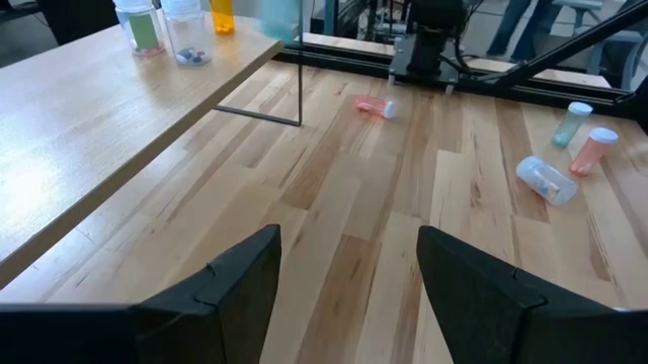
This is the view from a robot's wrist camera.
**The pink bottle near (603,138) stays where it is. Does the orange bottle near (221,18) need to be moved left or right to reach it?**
right

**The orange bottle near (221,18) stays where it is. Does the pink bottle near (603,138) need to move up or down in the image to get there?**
up

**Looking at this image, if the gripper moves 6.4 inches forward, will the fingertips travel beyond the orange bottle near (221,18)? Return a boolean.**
false

